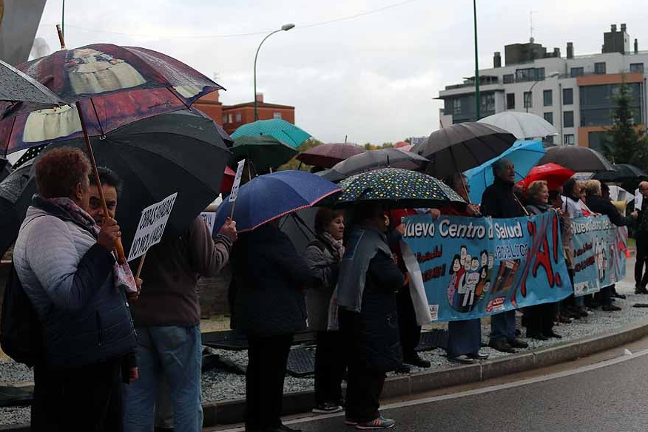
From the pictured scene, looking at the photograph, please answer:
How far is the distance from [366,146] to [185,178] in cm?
6759

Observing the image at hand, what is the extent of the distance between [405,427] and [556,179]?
24.9 feet

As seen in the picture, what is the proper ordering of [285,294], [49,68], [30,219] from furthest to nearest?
[285,294] > [49,68] > [30,219]

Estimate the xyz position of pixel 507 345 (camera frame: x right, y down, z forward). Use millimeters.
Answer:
(1950, 1369, 10347)

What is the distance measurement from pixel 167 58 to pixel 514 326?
20.6 feet

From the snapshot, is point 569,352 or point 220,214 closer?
point 220,214

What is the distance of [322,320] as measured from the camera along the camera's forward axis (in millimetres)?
8129

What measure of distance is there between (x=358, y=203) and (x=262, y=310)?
119cm

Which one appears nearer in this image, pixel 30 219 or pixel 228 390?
pixel 30 219

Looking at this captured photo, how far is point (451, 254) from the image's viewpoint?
10.1 meters

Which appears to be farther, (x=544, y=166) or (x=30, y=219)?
(x=544, y=166)

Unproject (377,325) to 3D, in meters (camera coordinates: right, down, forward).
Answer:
(0.40, 0.81, 7.24)

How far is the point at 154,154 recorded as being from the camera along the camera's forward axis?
5.70 meters

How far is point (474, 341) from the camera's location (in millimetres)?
9871

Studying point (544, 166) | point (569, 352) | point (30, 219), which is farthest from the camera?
point (544, 166)

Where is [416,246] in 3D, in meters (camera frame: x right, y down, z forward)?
(0.92, 0.30, 9.69)

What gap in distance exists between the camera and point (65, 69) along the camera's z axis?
4.90 m

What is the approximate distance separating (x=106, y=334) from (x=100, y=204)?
0.99m

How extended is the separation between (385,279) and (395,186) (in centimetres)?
78

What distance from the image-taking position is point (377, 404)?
735 cm

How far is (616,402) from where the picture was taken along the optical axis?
792cm

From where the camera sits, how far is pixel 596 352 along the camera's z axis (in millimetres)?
10893

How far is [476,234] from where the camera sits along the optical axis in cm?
1038
